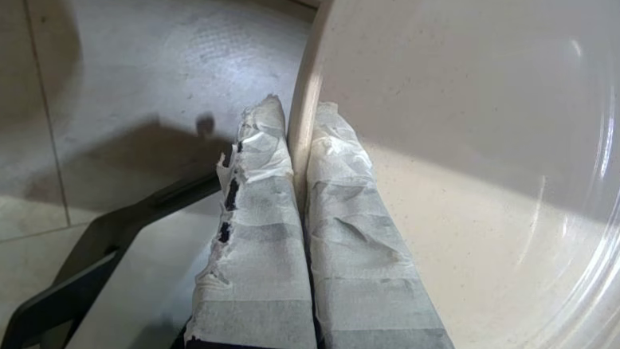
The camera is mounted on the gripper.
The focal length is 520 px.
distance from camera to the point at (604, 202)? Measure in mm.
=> Approximately 211mm
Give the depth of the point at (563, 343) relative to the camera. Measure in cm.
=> Approximately 20.0cm
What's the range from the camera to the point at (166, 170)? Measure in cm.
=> Approximately 67.6cm
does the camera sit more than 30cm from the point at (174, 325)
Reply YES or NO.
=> YES
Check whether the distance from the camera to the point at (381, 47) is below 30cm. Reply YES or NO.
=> YES
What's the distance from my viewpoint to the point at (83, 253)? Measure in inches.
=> Approximately 20.6in
